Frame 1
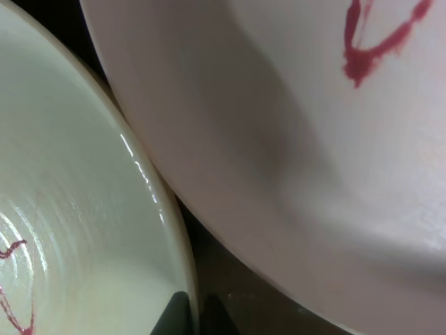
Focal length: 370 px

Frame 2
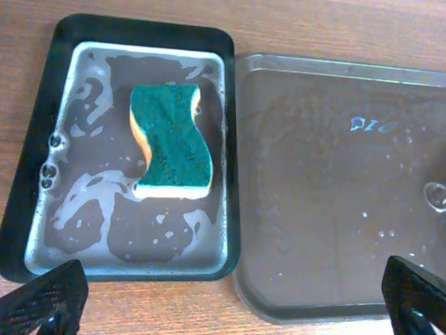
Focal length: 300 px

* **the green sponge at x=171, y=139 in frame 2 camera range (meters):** 0.30
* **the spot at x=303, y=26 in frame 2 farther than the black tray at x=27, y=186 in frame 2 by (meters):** 0.15
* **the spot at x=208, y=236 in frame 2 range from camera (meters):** 0.29
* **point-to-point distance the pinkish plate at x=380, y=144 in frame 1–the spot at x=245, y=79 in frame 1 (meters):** 0.04
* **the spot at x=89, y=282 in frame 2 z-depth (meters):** 0.25
